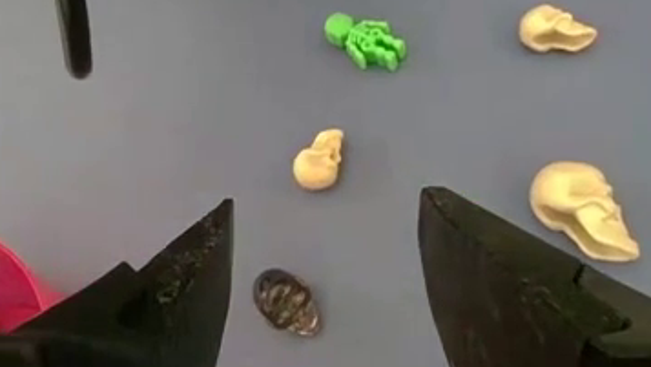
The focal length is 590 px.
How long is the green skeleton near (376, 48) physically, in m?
0.03
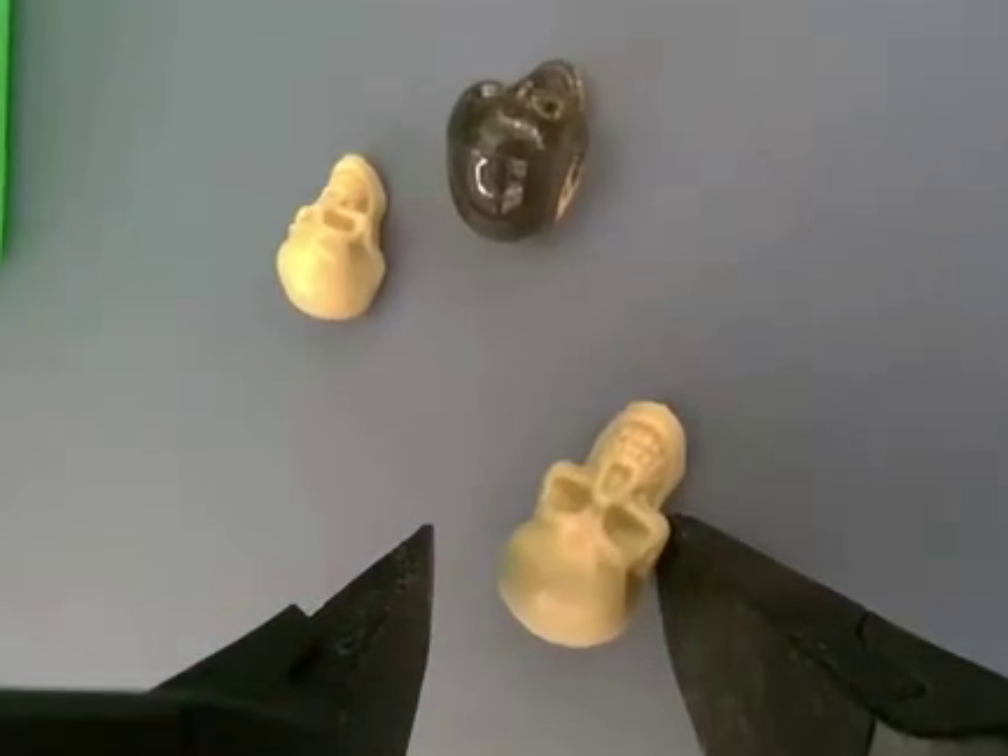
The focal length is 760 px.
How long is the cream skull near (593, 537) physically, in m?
0.03
